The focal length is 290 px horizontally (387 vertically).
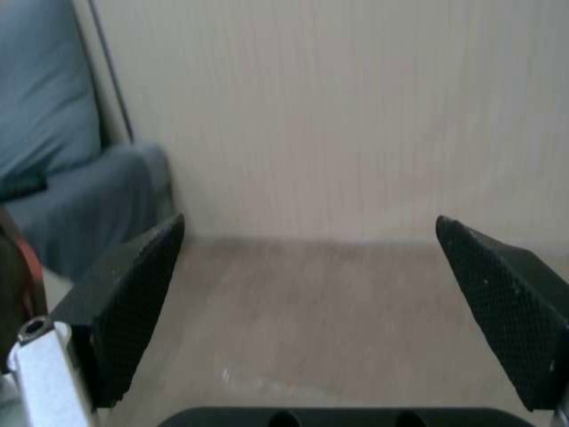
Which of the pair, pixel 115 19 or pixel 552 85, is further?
pixel 115 19

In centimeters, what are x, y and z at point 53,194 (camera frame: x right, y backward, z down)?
(-56.6, -70.6, -3.7)

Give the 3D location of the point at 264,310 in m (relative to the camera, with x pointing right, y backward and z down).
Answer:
(-0.051, -0.738, 0.181)

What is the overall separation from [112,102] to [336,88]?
732mm

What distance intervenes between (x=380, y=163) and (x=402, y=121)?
99mm

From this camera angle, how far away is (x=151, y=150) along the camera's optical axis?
36.12 inches

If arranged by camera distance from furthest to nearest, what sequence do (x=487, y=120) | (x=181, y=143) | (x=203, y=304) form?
(x=181, y=143) → (x=203, y=304) → (x=487, y=120)

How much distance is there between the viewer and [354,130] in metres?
0.767

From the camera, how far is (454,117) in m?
0.685

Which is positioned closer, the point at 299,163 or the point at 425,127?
the point at 425,127

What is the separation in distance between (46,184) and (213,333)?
20.82 inches

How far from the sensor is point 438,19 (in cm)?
62.4

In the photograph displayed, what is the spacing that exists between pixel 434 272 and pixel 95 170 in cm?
92.9

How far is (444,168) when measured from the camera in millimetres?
735

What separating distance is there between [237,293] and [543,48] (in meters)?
0.809

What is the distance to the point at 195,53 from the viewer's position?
2.674 feet

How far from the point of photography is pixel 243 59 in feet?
2.565

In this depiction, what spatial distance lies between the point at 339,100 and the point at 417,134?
8.08 inches

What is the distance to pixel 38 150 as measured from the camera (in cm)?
82.3

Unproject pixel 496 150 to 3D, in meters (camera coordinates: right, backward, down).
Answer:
(0.503, -0.685, -0.116)

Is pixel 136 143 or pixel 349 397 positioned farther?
pixel 136 143

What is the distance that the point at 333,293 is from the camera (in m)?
0.734

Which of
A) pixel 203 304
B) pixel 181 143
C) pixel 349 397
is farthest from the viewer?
pixel 181 143
